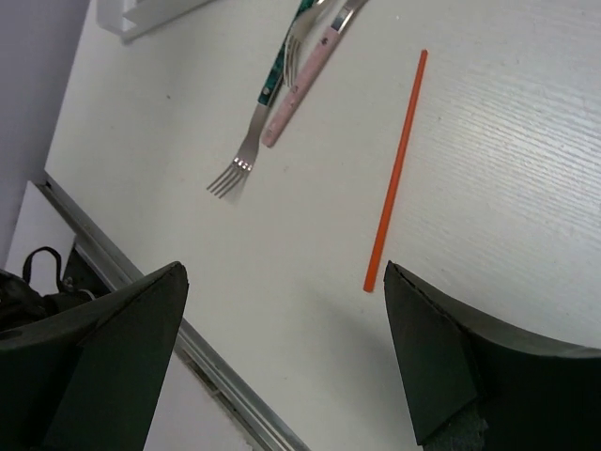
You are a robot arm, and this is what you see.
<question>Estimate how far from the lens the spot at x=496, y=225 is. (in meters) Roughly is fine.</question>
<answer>~0.25 m</answer>
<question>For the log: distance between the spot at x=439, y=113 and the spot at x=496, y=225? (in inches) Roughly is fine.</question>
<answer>~4 in</answer>
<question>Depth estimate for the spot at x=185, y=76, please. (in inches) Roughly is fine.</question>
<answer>~17 in</answer>
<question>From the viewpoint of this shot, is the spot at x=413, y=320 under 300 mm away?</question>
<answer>yes</answer>
